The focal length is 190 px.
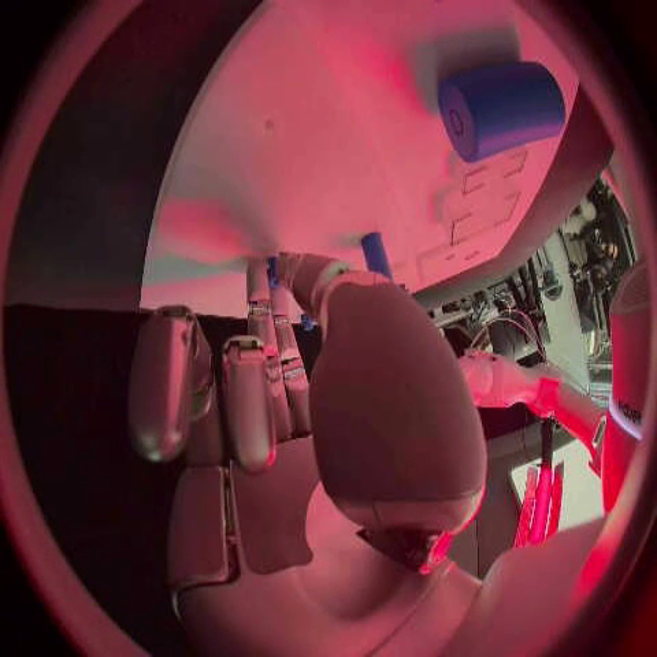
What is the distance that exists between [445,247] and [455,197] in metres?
0.089

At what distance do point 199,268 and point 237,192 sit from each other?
6.9 cm

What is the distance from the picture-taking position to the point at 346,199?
0.106 metres

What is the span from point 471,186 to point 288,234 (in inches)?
5.33

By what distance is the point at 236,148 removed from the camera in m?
0.060

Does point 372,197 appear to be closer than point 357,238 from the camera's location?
Yes

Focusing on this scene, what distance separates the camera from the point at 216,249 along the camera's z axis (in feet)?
0.364

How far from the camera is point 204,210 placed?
81 millimetres

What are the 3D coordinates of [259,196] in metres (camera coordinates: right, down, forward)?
(-0.035, -0.057, 0.088)

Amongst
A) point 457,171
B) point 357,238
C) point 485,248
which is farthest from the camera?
point 485,248

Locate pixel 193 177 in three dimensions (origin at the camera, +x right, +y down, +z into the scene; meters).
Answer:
(-0.060, -0.056, 0.062)

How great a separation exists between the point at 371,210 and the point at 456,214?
71 mm

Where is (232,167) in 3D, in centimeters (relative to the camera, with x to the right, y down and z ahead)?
(-4.3, -5.9, 6.7)

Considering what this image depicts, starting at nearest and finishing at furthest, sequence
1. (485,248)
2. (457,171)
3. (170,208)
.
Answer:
(170,208), (457,171), (485,248)

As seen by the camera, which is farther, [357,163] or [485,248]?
[485,248]

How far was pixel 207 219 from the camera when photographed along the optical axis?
8.7cm

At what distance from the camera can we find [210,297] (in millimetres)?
169

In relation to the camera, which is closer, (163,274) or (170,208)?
(170,208)

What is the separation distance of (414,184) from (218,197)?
11.9 centimetres

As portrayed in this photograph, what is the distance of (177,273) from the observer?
11.5 centimetres

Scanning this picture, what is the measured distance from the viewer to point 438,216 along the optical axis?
0.439 ft

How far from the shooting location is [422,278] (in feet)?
0.873

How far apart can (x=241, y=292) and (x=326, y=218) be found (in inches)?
4.33
